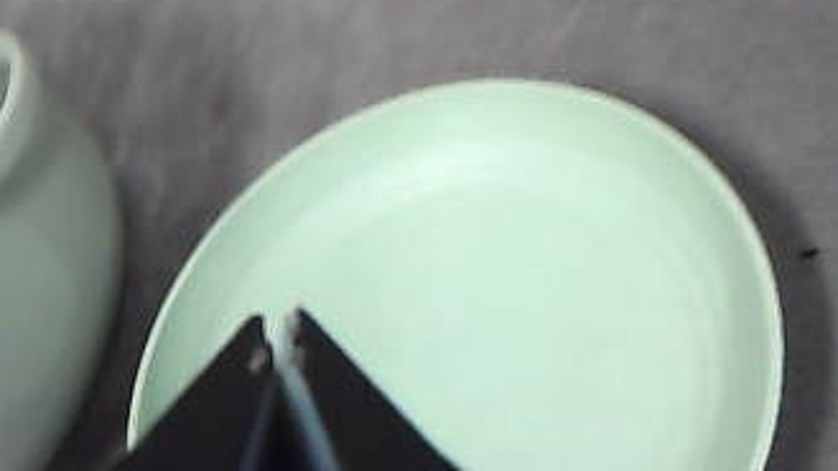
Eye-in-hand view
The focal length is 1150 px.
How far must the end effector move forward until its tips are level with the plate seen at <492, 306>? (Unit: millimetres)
Something like 195mm.
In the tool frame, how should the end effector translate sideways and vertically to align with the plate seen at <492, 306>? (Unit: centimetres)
It's 6.6cm right and 11.0cm down in the gripper's frame.
